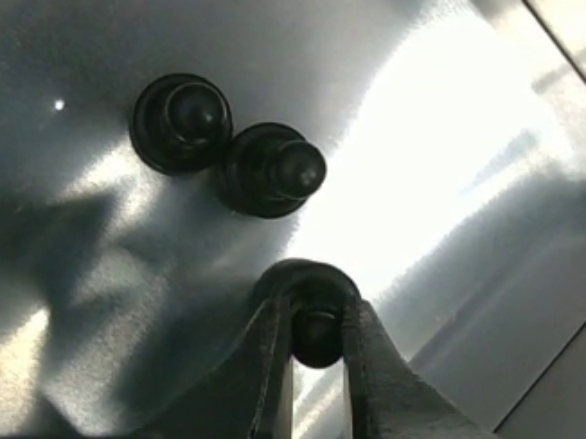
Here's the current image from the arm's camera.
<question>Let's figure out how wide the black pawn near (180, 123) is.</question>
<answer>That'd be about 2.1cm.</answer>
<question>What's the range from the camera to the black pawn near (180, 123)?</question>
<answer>About 14.2cm from the camera.</answer>
